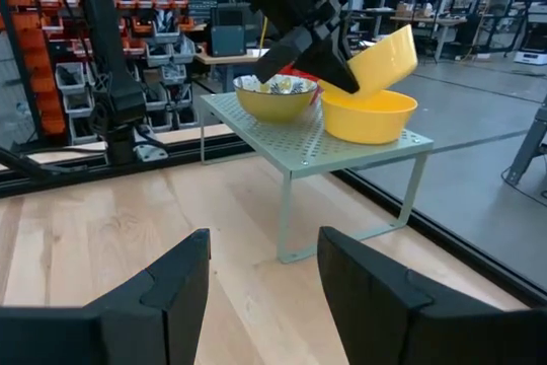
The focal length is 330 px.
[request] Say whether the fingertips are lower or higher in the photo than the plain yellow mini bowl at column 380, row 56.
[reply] lower
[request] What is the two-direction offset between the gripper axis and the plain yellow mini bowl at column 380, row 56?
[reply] right by 15.1 centimetres, then up by 6.1 centimetres
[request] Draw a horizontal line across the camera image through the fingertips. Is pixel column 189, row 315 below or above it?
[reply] below
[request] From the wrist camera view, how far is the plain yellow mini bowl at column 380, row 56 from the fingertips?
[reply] 32.4 centimetres
